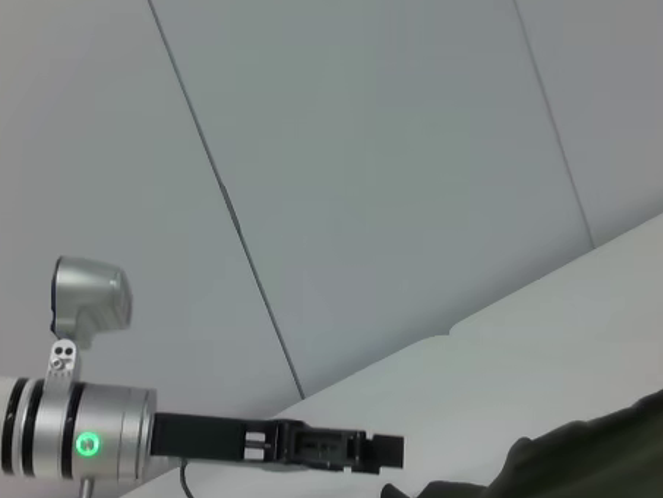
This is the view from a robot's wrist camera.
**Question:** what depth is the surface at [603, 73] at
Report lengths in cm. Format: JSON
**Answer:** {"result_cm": 104.8}

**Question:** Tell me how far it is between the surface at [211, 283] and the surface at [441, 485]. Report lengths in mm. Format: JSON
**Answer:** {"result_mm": 338}

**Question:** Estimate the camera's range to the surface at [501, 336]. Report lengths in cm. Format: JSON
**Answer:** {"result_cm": 87.1}

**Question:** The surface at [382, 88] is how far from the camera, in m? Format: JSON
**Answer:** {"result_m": 0.932}

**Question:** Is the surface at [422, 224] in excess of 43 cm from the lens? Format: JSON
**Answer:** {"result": true}

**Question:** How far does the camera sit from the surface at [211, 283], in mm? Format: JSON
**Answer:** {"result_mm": 872}

